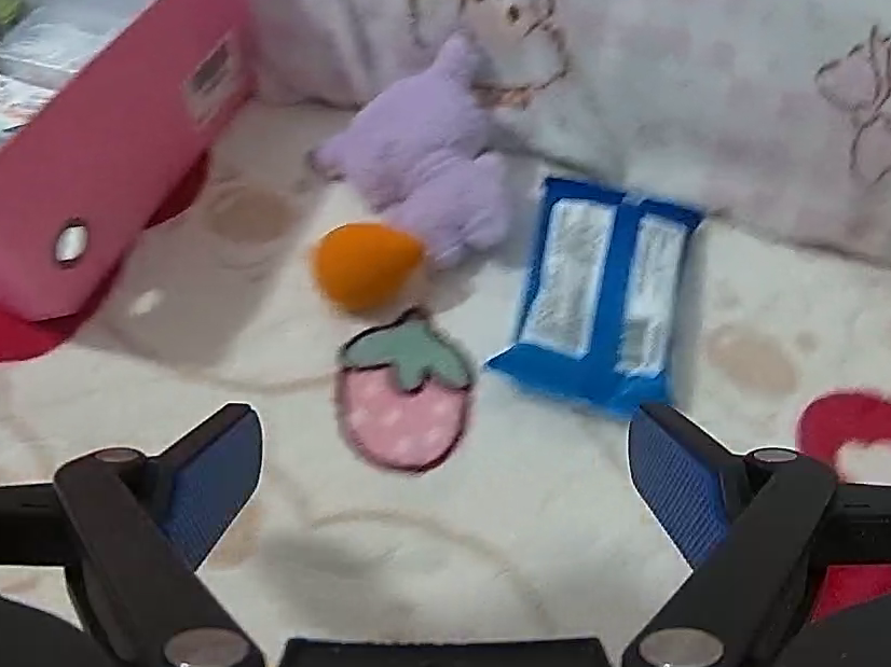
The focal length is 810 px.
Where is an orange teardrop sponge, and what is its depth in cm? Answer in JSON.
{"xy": [365, 267], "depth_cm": 36.6}
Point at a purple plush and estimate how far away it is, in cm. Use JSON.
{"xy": [438, 160], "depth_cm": 39.5}
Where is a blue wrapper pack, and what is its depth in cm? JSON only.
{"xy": [601, 294], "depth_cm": 36.6}
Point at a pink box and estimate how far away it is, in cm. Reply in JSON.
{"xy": [105, 180], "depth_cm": 36.6}
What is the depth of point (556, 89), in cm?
41.7
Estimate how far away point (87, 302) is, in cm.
38.1
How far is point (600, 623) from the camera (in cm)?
28.3
